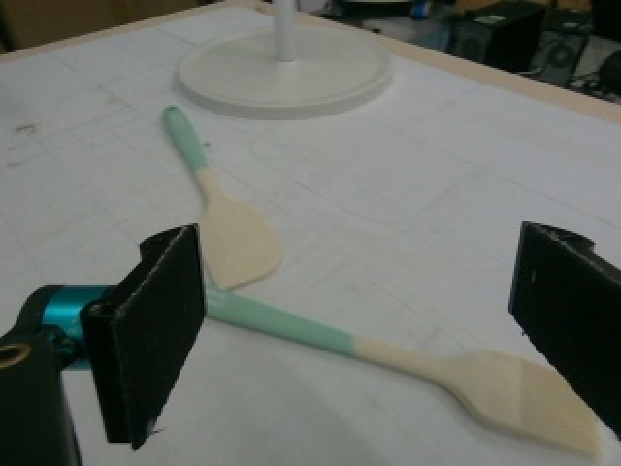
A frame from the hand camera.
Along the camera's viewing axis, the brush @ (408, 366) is 17.8 cm out.
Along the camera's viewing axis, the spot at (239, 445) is 15.7 cm out.
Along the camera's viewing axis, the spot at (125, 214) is 25.8 cm out.
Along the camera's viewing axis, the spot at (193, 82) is 37.5 cm out.
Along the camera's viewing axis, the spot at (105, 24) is 162.3 cm out.
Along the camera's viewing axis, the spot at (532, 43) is 157.3 cm out.
